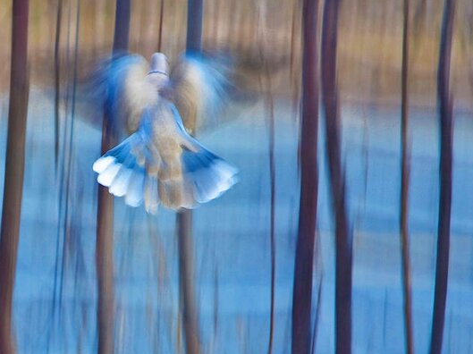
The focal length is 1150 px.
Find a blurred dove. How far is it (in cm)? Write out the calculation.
Pixel: (163, 130)
Edges: (161, 53), (166, 206)
Apparent size = √((166 - 161)² + (206 - 53)²) = 153 px
True size ≈ 29.0 cm
Depth = focal length × true size / apparent size = 1150 × 29.0 / 153 = 218.0 cm
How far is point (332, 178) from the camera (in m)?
2.163
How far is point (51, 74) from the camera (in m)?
2.192
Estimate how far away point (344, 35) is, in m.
2.192
